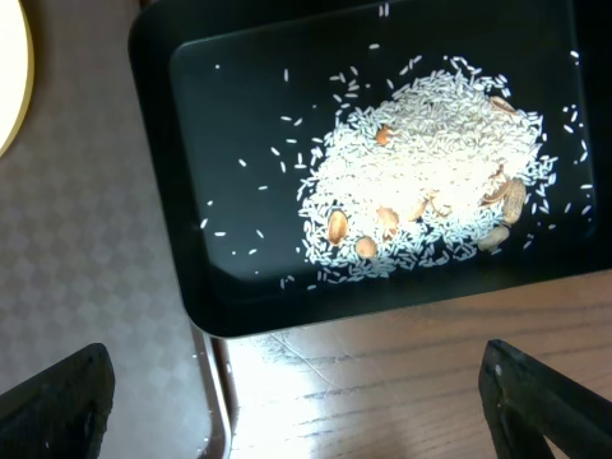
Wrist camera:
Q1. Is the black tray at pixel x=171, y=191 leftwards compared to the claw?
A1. Yes.

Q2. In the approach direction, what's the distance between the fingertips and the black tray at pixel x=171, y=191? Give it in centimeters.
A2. 15.2 cm.

